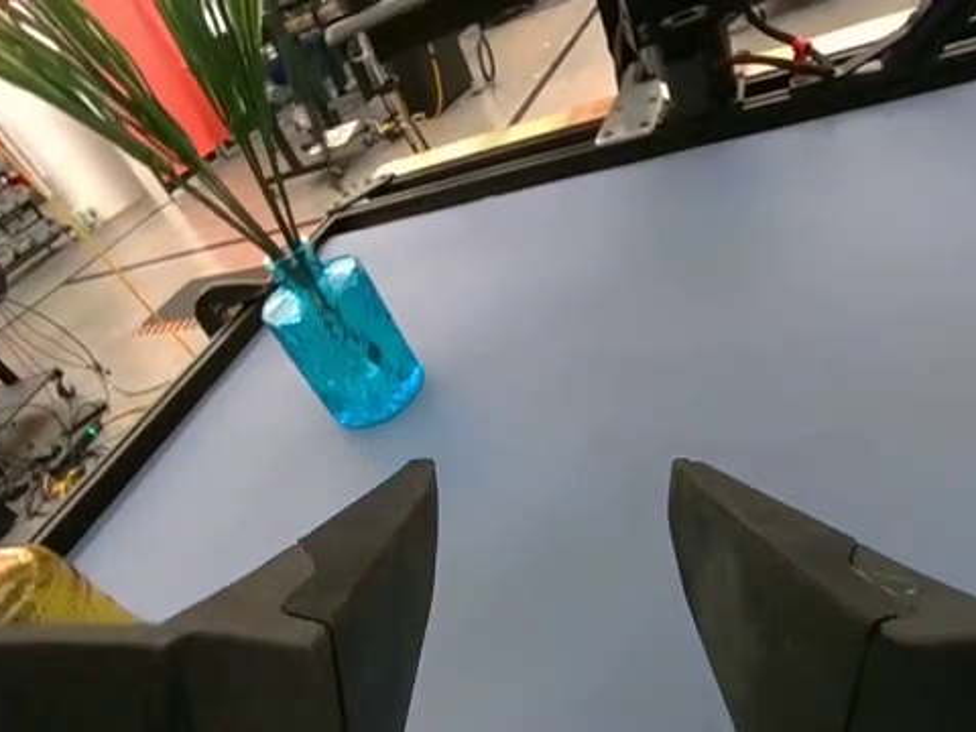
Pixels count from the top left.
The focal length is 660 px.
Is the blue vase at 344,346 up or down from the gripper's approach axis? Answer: The gripper should go down.
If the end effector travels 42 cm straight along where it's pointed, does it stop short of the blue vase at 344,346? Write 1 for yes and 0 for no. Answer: 0
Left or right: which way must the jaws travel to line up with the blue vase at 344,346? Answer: Left for the blue vase at 344,346.
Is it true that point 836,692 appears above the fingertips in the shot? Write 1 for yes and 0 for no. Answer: 0.
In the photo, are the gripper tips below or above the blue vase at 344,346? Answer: The gripper tips appear below the blue vase at 344,346 in the photo.
